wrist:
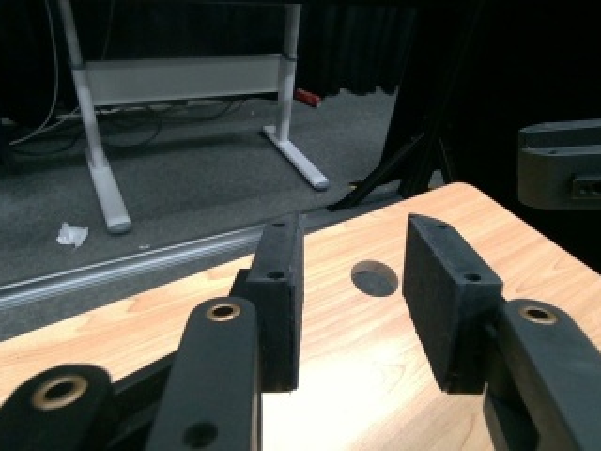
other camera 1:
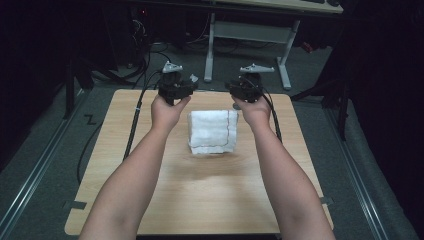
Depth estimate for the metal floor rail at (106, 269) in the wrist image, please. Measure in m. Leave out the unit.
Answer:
1.17
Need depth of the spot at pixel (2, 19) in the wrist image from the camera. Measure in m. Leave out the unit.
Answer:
1.44
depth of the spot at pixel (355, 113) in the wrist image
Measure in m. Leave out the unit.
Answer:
2.23
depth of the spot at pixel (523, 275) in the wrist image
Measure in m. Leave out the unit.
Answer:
0.45
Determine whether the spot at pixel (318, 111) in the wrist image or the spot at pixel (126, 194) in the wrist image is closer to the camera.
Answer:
spot at pixel (126, 194) in the wrist image
